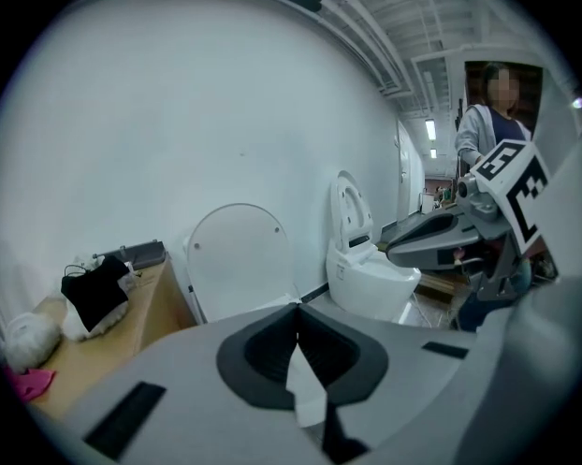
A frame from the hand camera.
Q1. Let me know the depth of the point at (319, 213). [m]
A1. 0.995m

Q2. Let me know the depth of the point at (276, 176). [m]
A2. 0.749m

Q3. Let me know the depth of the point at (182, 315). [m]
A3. 0.417m

